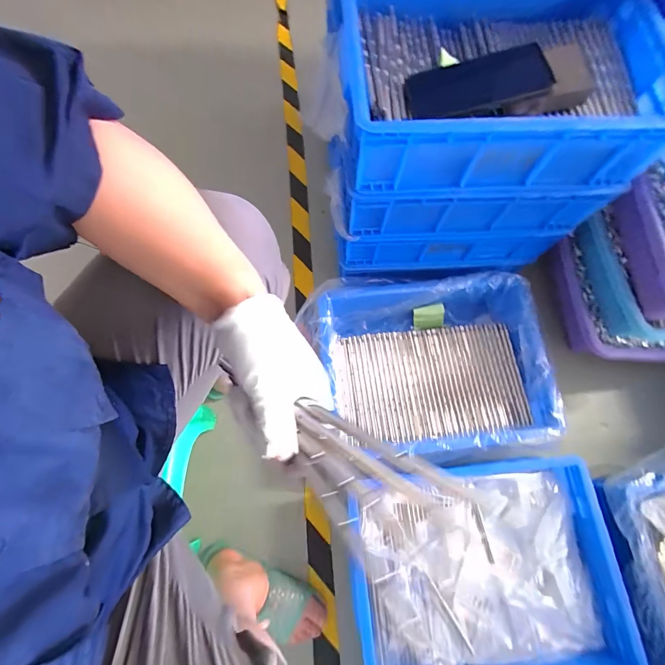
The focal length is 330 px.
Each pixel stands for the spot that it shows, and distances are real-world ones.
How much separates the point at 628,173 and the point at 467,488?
528mm

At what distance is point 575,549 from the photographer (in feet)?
1.757

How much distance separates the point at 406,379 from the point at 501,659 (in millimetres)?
440

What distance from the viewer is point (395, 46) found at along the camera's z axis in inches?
17.07

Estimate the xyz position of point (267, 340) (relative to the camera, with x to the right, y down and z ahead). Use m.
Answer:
(-0.046, 0.006, 0.230)

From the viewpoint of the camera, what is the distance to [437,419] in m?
0.624

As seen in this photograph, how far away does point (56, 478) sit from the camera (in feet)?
0.586

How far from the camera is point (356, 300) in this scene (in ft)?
2.089

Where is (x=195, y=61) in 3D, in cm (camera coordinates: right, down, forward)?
(-49.0, -96.9, 116.7)

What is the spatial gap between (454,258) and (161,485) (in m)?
0.600

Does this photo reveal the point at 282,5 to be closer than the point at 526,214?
No

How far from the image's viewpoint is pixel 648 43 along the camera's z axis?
441 mm

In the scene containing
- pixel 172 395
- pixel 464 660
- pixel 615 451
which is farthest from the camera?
pixel 615 451

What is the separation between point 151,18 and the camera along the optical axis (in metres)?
1.111

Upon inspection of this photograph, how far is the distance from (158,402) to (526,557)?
615 mm

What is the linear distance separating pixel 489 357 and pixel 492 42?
514 millimetres

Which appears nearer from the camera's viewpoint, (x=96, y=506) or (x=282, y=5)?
(x=96, y=506)

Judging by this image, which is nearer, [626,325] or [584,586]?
[584,586]

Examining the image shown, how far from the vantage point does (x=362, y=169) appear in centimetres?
42.7

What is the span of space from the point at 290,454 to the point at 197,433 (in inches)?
18.77

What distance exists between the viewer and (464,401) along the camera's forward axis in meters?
0.634

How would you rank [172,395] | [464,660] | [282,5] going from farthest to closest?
1. [282,5]
2. [464,660]
3. [172,395]

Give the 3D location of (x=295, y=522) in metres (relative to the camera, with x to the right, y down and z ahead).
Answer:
(-0.068, 0.350, 0.602)
